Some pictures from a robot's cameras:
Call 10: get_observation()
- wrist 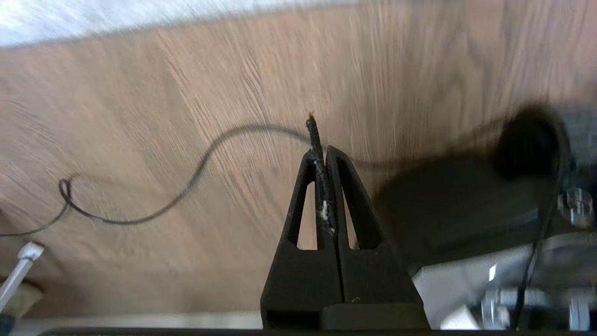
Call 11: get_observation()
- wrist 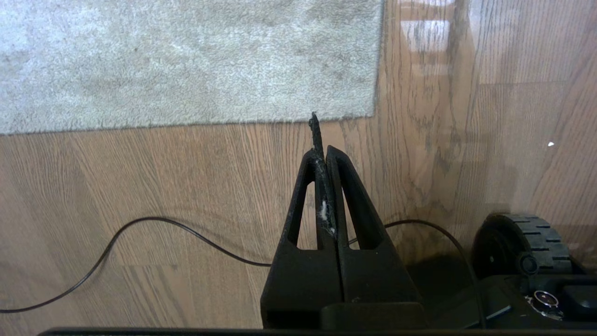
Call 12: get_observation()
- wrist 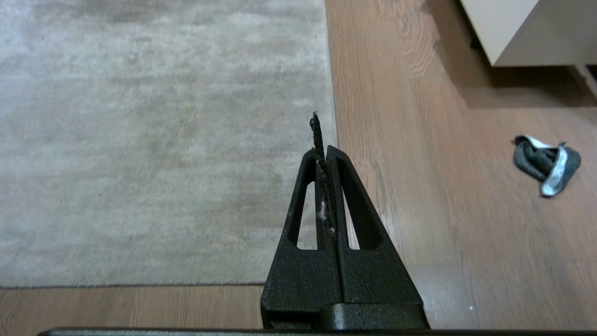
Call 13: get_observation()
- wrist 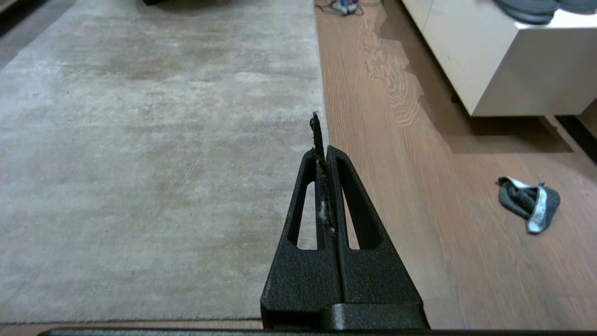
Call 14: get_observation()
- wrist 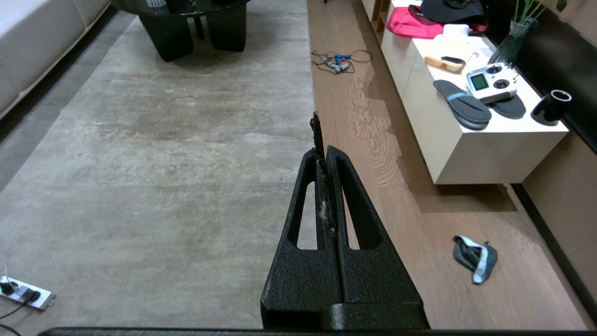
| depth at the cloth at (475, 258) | 1120 mm |
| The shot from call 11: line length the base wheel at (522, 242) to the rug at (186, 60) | 544 mm |
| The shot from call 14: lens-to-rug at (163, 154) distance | 1486 mm |
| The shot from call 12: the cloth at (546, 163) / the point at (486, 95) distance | 291 mm |
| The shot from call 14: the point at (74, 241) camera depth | 1185 mm |
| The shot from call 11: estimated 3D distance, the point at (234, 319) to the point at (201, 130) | 421 mm |
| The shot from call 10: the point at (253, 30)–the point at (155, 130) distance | 251 mm |
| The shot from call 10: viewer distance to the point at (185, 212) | 674 mm |
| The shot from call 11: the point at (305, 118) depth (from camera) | 442 mm |
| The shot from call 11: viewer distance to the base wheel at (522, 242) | 435 mm |
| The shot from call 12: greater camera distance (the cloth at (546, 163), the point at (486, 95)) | the point at (486, 95) |
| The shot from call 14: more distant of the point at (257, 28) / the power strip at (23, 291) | the point at (257, 28) |
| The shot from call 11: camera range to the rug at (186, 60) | 420 mm |
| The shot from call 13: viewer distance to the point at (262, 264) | 777 mm |
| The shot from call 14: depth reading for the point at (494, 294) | 1076 mm |
